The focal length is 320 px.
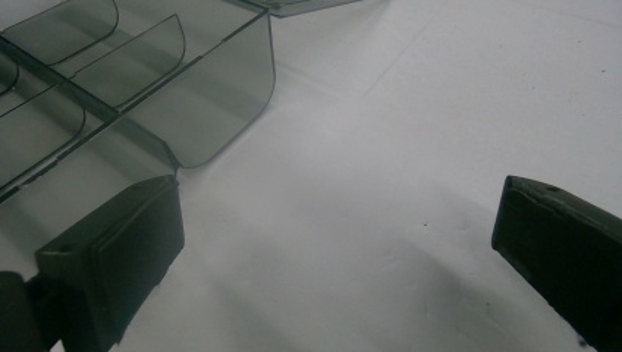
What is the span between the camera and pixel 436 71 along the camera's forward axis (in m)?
0.166

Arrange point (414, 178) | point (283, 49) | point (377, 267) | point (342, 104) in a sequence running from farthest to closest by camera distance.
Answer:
point (283, 49)
point (342, 104)
point (414, 178)
point (377, 267)

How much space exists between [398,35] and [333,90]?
0.061 m

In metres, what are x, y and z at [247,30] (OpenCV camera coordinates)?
(-0.023, -0.052, 0.114)

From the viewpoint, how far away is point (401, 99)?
154 millimetres

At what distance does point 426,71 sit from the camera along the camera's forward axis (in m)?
0.166

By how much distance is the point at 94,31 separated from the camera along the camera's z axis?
192mm

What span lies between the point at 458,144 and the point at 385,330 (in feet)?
0.276

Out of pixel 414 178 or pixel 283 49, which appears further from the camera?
pixel 283 49

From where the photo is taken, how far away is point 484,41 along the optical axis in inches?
7.08

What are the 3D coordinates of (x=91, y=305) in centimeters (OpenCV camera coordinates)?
(-3.7, 2.2, 5.3)

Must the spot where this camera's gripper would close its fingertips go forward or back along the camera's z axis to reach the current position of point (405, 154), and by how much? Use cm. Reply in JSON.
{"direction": "forward", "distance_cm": 2.2}

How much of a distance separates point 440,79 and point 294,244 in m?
0.114

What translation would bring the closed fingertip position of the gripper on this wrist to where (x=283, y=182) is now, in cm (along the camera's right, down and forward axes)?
(-1.9, -0.4, 1.5)

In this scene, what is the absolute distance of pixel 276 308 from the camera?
0.329 ft

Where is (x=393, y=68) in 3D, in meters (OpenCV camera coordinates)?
(0.044, -0.056, 0.167)

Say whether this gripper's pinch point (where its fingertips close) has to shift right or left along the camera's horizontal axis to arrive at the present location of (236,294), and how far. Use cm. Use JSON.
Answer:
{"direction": "left", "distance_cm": 3.3}

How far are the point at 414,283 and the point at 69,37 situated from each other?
230 millimetres

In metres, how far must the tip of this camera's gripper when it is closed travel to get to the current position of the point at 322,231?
0.015

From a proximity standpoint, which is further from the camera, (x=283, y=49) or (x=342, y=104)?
(x=283, y=49)

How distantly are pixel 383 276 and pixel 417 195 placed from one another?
0.036 meters

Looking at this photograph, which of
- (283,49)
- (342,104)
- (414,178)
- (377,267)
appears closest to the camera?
(377,267)

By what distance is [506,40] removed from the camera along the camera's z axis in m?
0.181

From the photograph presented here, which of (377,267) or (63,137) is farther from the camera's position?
(63,137)

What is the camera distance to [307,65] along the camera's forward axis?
0.556 ft

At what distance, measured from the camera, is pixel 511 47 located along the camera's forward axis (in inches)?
6.95

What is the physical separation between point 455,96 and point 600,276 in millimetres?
111
